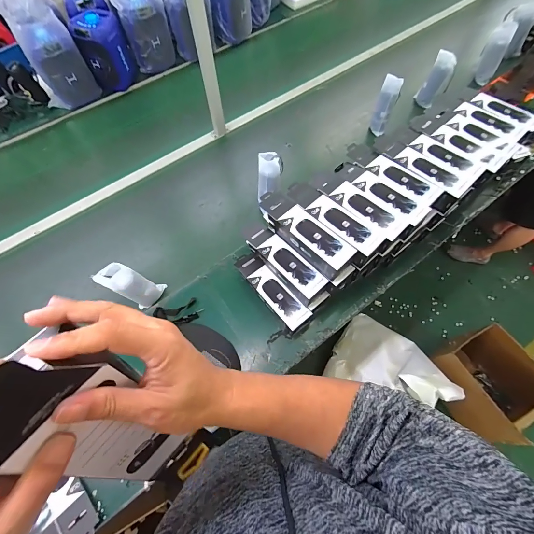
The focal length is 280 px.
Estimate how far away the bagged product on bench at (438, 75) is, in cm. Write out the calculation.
Endpoints: (451, 52), (421, 108)
Real span ≈ 27.0 cm
Span in pixels = sqrt((451 - 421)^2 + (108 - 52)^2) = 64 px
Depth = focal length * real span / span in pixels = 280 * 27.0 / 64 = 118.1 cm
